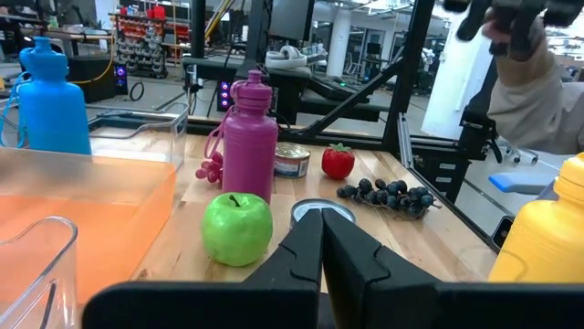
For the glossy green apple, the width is 75 mm.
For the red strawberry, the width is 61 mm.
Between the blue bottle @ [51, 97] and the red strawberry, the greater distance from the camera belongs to the red strawberry.
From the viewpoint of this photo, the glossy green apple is 299 mm away.
